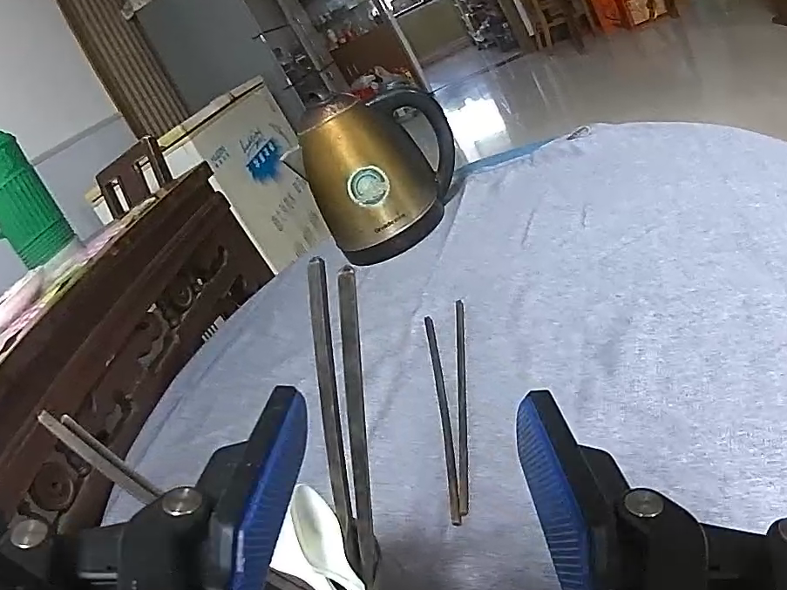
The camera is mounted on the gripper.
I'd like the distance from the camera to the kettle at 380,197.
27in.

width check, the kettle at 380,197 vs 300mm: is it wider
No.

